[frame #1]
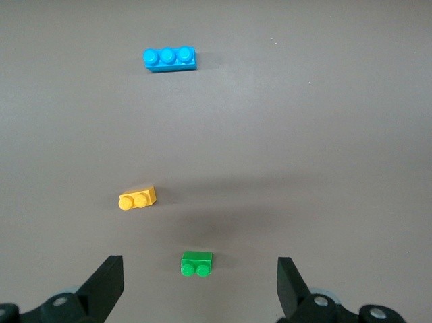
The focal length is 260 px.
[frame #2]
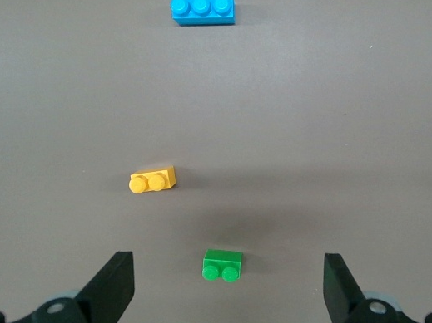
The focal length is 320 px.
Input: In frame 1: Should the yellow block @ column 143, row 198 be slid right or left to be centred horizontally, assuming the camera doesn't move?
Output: Right.
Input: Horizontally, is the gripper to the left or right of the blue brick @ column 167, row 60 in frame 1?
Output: Right.
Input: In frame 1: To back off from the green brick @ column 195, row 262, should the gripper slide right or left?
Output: Right.
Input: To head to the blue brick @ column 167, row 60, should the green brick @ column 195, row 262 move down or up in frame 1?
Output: Up.
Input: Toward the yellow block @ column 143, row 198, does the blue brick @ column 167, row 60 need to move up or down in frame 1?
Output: Down.
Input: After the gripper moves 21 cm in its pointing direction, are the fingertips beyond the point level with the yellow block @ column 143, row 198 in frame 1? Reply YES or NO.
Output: NO.
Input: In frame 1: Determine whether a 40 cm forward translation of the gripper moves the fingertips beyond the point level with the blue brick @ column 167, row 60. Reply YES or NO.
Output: YES.
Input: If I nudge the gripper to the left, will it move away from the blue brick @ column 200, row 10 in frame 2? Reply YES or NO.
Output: NO.
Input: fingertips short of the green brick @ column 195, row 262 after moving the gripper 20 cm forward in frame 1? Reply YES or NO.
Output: YES.
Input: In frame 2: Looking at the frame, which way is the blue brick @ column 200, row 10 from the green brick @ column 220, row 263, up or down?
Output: Up.
